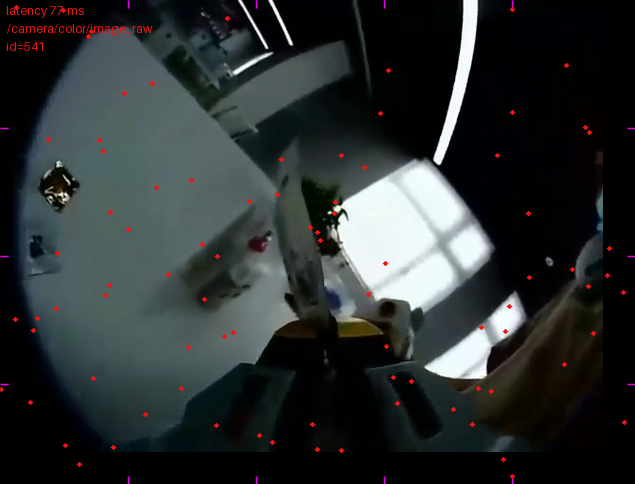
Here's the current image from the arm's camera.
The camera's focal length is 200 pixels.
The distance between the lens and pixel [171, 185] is 1.1ft.
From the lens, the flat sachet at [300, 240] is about 0.3ft away.
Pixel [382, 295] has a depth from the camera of 7.3ft.
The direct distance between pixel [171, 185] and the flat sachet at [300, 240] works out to 1.3ft.
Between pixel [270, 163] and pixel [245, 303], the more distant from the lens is pixel [270, 163].
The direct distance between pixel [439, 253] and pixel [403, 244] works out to 1.7ft.
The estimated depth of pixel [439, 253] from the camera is 7.3ft.
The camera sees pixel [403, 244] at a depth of 7.8ft.
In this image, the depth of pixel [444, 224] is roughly 7.6ft.
